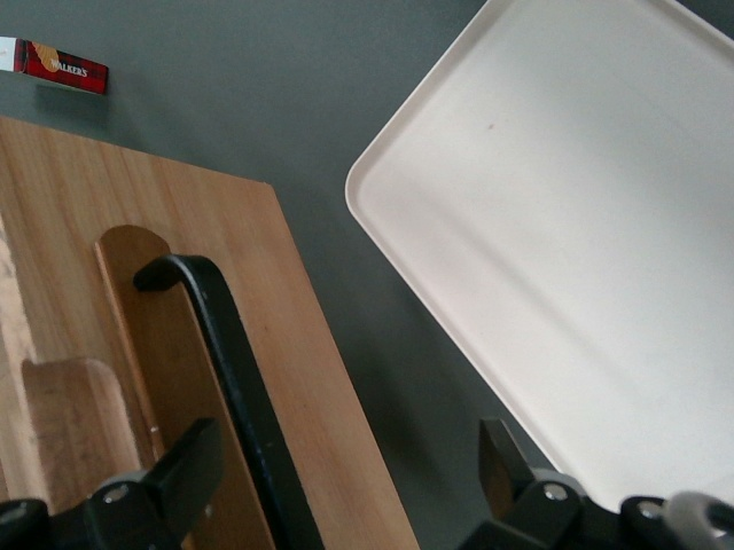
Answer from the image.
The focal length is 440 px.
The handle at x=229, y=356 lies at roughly 15.3 centimeters from the camera.
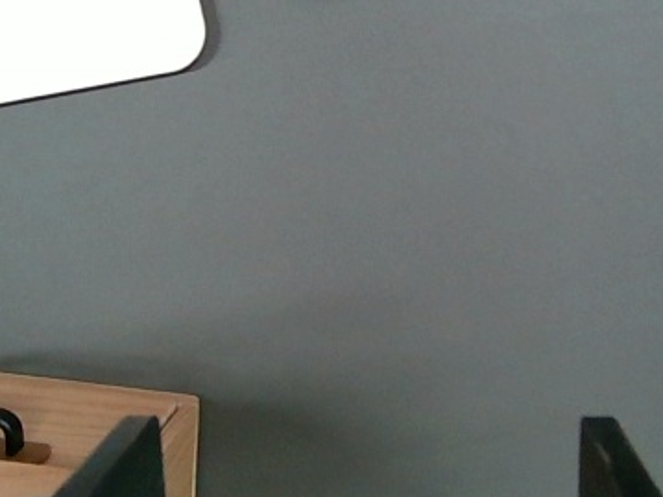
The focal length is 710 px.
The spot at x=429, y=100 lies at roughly 58.1 centimeters from the camera.
